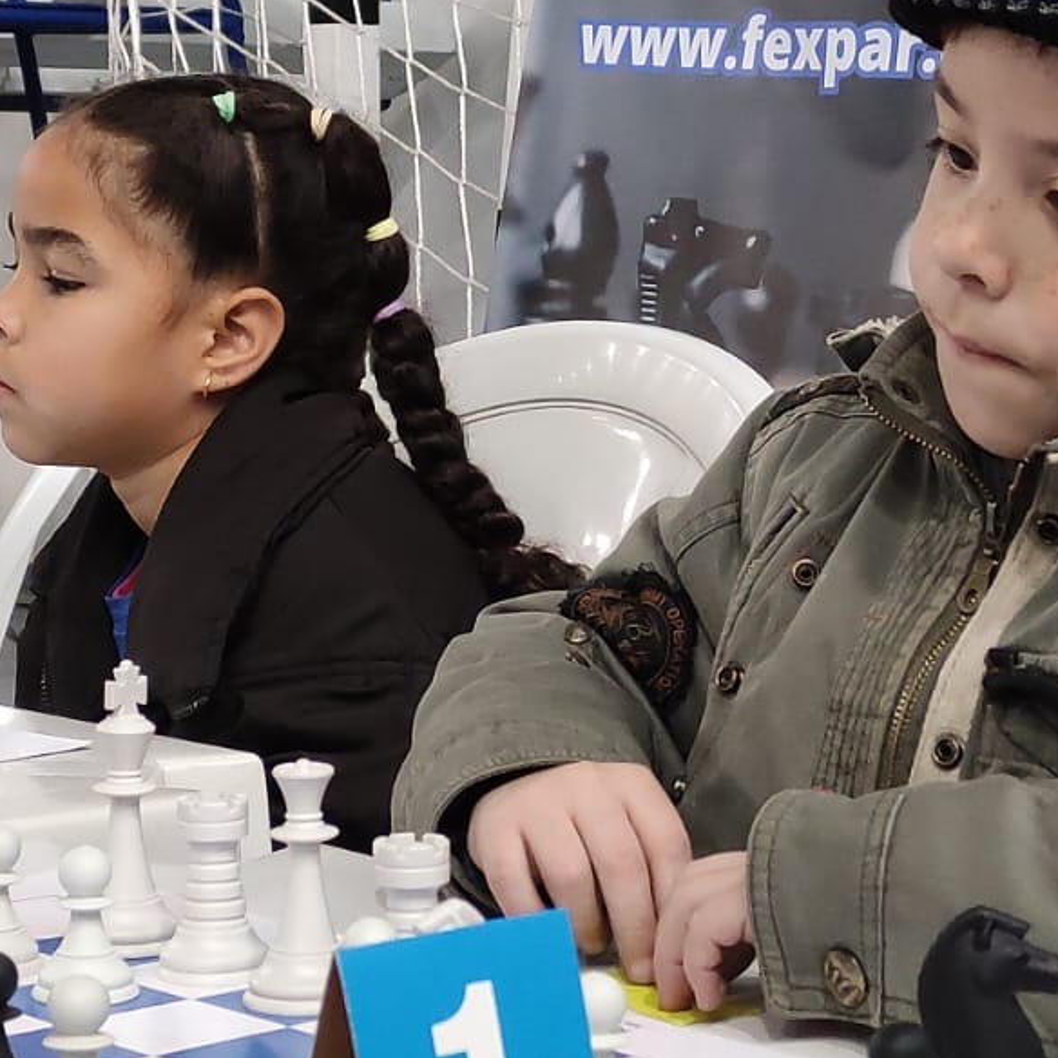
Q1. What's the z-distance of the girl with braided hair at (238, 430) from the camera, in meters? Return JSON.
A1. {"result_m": 2.46}

